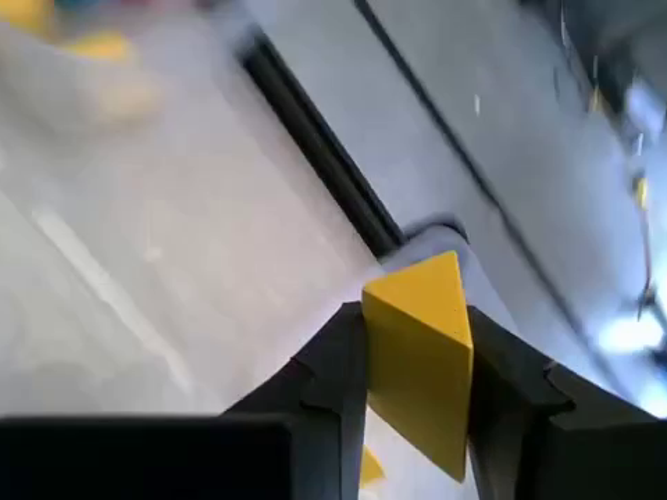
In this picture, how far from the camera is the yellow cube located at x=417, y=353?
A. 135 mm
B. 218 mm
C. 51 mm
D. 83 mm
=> D. 83 mm
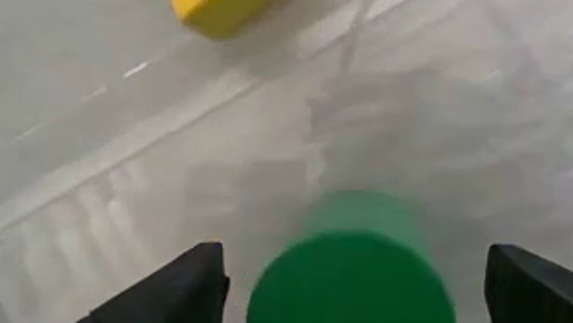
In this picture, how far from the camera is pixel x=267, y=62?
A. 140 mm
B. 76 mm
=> A. 140 mm
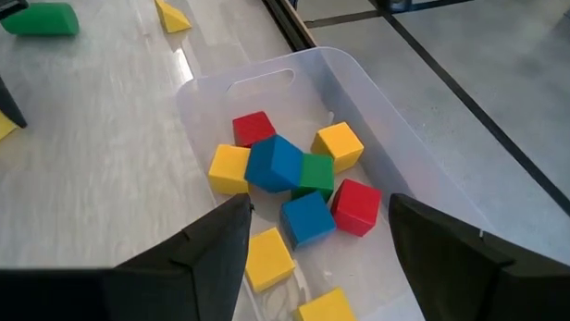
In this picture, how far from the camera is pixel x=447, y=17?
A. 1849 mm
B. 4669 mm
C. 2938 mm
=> A. 1849 mm
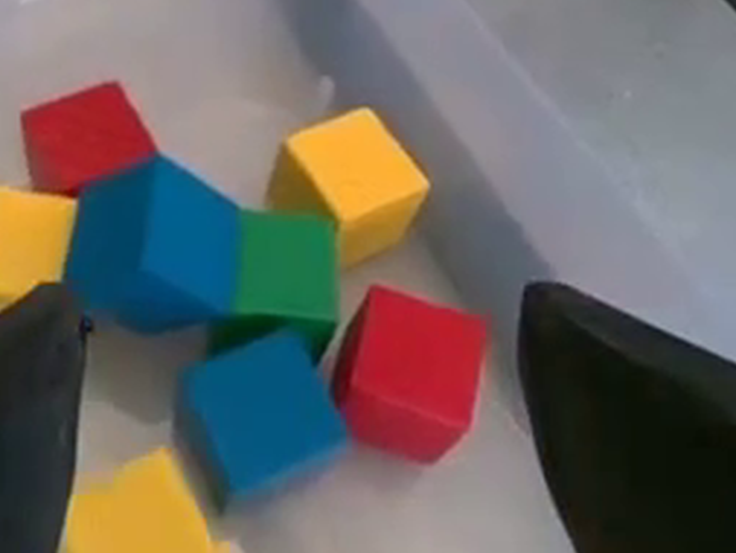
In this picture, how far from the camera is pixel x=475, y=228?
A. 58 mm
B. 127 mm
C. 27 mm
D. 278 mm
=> D. 278 mm
